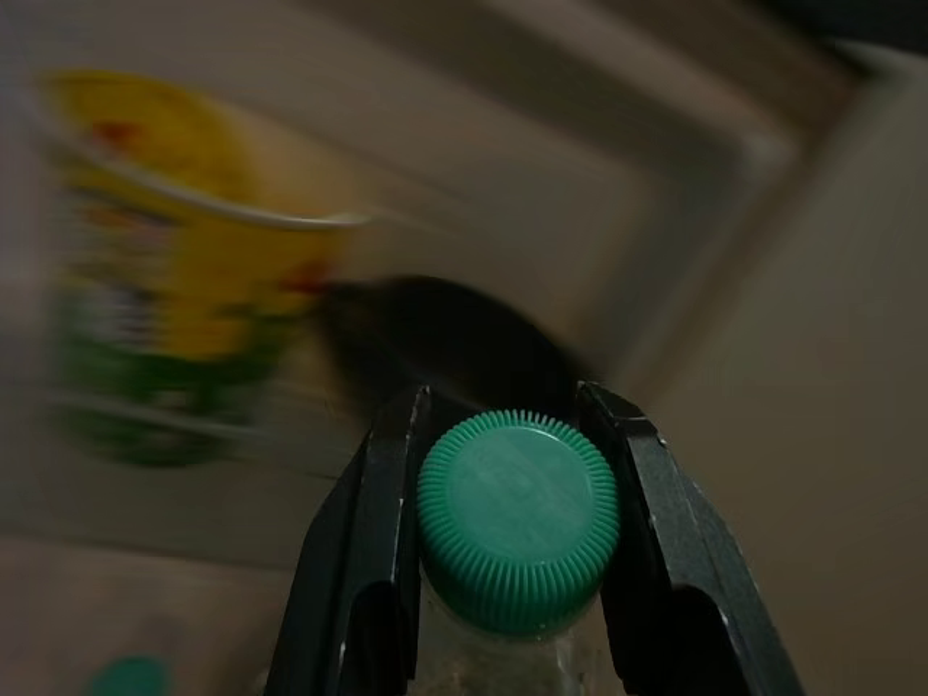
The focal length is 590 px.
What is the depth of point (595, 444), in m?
0.09
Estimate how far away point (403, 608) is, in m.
0.07
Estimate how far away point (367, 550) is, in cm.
7.0
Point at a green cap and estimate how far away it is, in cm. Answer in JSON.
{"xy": [519, 518], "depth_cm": 7.5}
